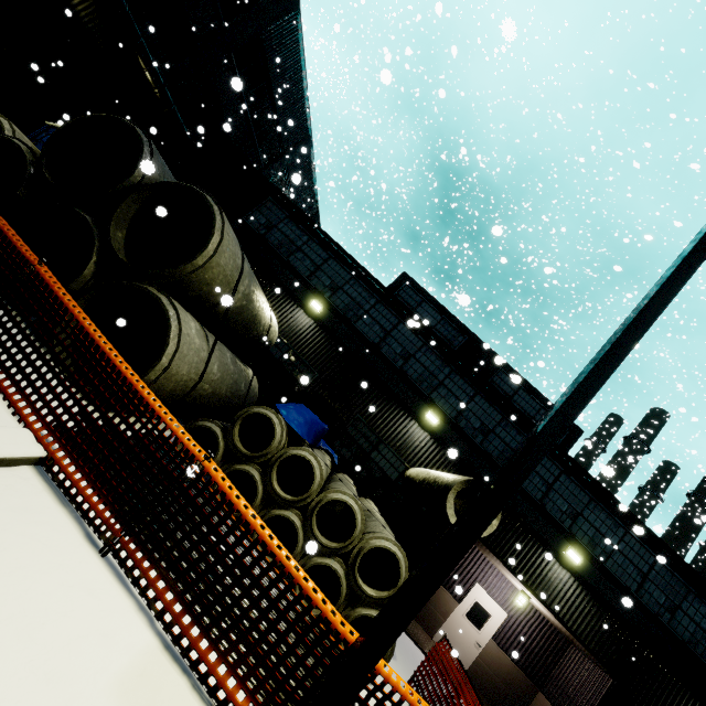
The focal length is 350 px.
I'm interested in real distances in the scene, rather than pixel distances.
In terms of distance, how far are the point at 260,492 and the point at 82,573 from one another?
3.55m

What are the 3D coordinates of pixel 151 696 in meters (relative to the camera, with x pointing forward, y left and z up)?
(2.65, 1.51, -2.58)

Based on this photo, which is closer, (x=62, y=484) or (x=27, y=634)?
(x=27, y=634)

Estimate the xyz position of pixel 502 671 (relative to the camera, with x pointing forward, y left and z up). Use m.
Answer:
(12.28, -5.20, -11.07)

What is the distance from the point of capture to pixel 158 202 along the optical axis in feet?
22.1

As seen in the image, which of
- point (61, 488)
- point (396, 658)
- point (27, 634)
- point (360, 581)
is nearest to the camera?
point (27, 634)

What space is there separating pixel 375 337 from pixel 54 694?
39.2 ft

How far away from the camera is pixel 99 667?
8.17 feet

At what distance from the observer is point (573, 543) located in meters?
11.6

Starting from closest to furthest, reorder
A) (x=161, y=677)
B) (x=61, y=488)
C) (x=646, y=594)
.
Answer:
1. (x=161, y=677)
2. (x=61, y=488)
3. (x=646, y=594)

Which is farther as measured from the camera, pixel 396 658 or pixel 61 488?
pixel 396 658

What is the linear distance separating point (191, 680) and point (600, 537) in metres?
13.5

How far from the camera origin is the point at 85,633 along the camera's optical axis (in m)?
2.60

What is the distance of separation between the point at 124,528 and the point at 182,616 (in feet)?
3.14

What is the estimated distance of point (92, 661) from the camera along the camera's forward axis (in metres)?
2.49

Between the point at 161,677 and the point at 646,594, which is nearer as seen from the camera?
the point at 161,677

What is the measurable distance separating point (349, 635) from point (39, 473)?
332 centimetres

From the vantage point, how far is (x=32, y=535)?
286cm

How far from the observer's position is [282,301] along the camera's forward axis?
44.6 ft

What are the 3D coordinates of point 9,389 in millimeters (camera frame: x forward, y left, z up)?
(3785, 3685, -396)

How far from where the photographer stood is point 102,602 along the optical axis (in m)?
2.92

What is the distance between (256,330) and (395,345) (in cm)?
573

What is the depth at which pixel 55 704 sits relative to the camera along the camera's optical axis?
2.12 metres
